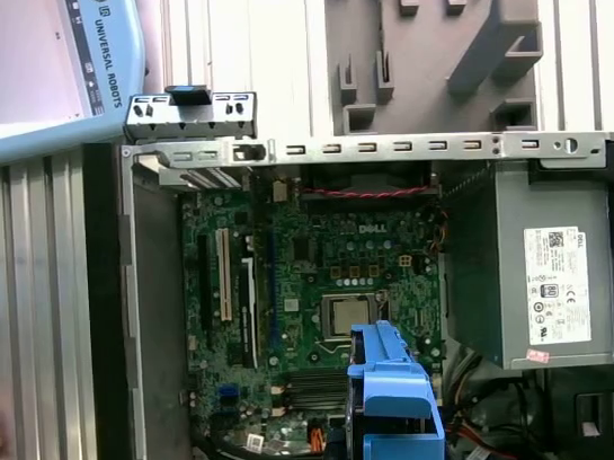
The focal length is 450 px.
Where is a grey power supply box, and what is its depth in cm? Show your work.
Position in the image: (552, 279)
Opposite edges: (529, 170), (533, 366)
Size in pixels = √((533 - 529)² + (366 - 170)²) = 196 px
Actual size ≈ 13.0 cm
Distance = focal length × actual size / size in pixels = 450 × 13.0 / 196 = 29.8 cm
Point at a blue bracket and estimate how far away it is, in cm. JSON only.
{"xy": [394, 448], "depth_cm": 11.2}
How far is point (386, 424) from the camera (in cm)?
11.7
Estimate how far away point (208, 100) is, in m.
0.310
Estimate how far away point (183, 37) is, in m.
0.435
